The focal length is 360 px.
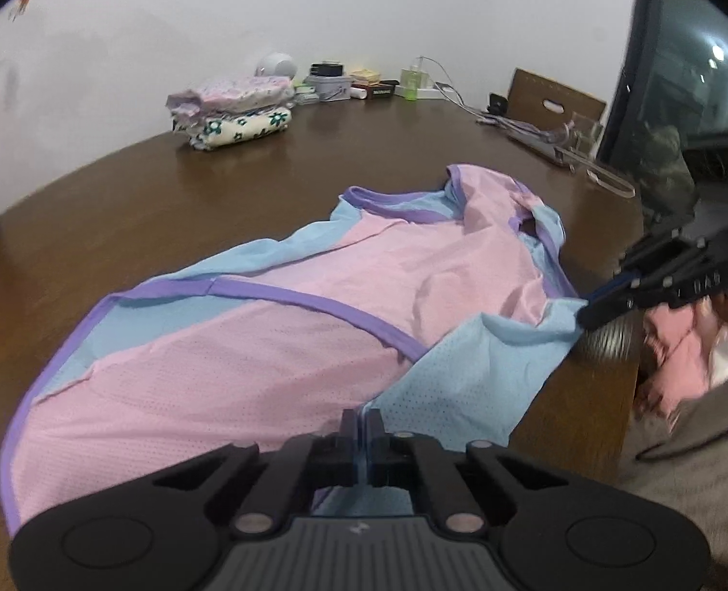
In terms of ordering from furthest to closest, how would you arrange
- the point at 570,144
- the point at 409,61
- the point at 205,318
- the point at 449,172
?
the point at 409,61 > the point at 570,144 > the point at 449,172 > the point at 205,318

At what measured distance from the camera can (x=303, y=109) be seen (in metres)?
0.685

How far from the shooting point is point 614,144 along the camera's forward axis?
1.282 metres

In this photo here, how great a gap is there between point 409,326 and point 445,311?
2.7 cm

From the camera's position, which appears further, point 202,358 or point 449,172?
point 449,172

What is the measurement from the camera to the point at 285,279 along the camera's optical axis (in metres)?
0.244

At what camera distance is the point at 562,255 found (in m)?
0.329

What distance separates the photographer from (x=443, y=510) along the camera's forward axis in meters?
0.057

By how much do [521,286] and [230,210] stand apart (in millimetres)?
268

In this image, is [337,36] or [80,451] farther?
[337,36]

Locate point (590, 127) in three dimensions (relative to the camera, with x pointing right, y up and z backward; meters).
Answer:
(0.541, 0.421, -0.666)

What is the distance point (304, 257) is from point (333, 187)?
0.477 ft

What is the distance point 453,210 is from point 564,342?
179mm

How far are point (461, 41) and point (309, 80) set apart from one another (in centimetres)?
82.7

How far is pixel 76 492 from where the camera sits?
0.114 m

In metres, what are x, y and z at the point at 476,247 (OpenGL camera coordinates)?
(0.090, 0.039, -0.275)

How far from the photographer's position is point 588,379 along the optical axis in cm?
20.8

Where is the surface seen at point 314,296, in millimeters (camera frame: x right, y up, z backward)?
(-32, 0, -234)

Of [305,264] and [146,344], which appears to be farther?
[305,264]

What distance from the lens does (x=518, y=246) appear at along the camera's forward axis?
11.35 inches

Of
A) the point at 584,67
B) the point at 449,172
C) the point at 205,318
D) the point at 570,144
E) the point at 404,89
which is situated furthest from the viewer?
the point at 584,67

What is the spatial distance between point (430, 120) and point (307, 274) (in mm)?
612

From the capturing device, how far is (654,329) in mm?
548
